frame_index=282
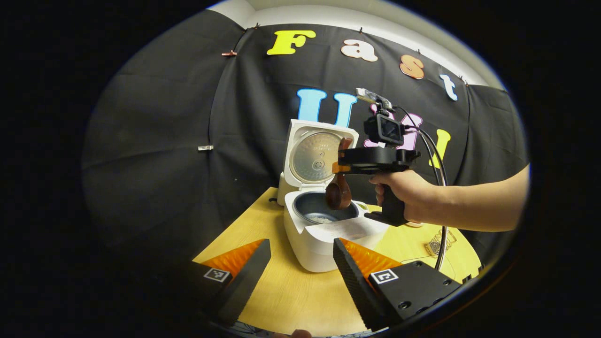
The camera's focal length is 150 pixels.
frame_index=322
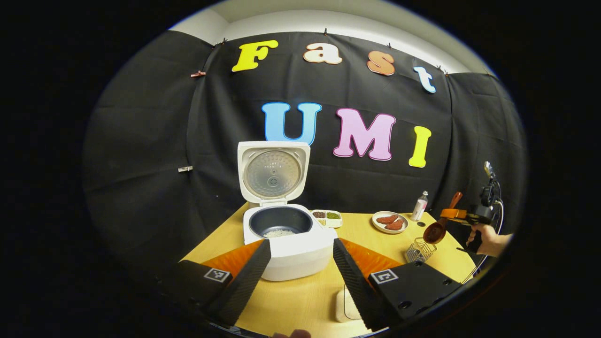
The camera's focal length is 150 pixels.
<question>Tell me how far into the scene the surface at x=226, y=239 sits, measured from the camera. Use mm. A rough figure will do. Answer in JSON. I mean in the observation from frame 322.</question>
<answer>{"estimate_mm": 489}</answer>
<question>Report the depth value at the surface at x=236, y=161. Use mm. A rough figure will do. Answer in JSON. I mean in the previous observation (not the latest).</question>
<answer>{"estimate_mm": 842}</answer>
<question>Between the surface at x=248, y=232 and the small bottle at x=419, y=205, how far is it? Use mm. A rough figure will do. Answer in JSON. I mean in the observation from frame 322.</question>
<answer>{"estimate_mm": 824}</answer>
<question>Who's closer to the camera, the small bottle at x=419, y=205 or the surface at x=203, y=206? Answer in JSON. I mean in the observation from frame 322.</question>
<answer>{"estimate": "small bottle at x=419, y=205"}</answer>
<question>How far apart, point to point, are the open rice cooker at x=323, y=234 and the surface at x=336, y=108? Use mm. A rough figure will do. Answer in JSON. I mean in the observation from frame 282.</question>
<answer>{"estimate_mm": 697}</answer>
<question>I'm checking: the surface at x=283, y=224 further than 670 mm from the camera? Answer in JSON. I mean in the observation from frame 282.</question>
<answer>{"estimate": false}</answer>
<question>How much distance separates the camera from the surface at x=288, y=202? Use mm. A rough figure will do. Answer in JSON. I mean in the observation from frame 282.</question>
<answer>{"estimate_mm": 442}</answer>
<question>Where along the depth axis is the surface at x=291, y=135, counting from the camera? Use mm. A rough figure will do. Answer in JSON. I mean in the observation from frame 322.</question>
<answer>{"estimate_mm": 771}</answer>
